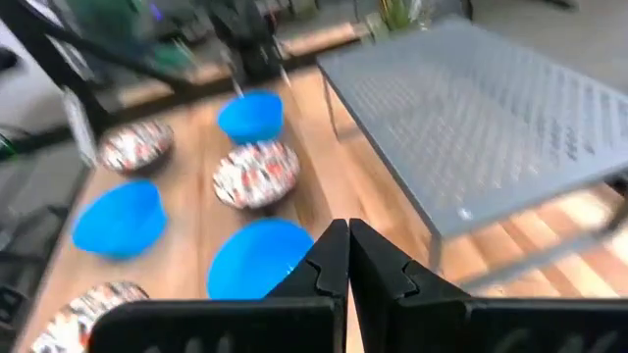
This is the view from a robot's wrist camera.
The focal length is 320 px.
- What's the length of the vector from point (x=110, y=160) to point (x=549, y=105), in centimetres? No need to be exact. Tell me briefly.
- Straight line: 62 centimeters.
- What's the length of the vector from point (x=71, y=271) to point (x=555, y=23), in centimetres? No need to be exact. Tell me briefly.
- Straight line: 250 centimeters.
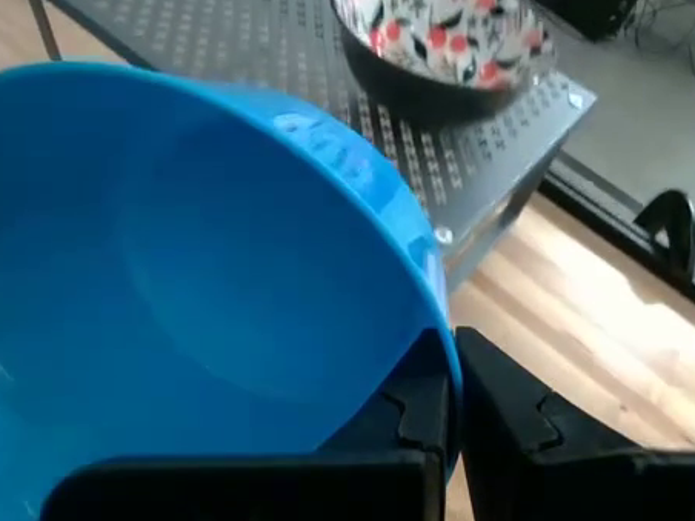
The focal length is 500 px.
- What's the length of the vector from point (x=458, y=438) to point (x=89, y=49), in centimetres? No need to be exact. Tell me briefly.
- Straight line: 54 centimeters.
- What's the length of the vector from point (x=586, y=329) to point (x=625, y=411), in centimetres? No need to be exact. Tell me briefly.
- Straight line: 7 centimeters.
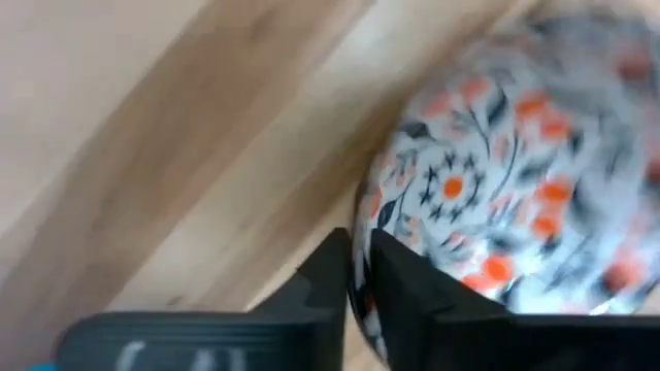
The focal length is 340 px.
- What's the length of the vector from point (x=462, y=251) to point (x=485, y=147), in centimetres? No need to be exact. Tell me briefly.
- Straight line: 4 centimeters.
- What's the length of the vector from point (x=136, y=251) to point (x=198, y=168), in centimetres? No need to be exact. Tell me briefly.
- Straight line: 4 centimeters.
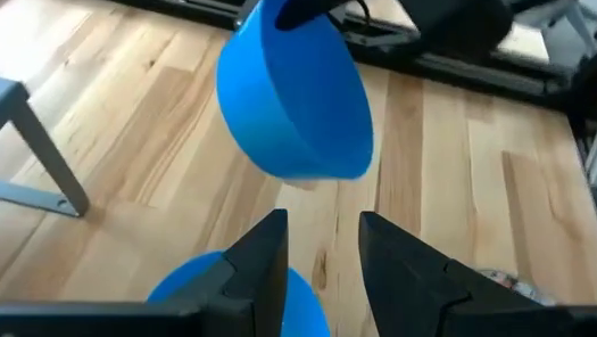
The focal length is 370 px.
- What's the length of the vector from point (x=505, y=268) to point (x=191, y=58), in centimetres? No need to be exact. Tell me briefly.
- Straight line: 38 centimeters.
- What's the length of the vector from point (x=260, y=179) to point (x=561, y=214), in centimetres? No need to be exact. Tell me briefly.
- Straight line: 30 centimeters.
